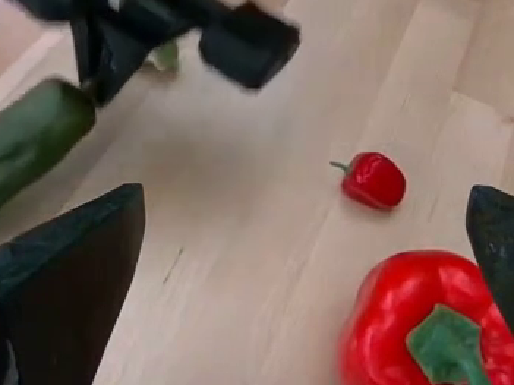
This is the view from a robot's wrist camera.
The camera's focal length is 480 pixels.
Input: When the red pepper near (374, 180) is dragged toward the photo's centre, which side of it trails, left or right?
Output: right
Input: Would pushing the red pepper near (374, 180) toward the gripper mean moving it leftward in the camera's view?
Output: yes
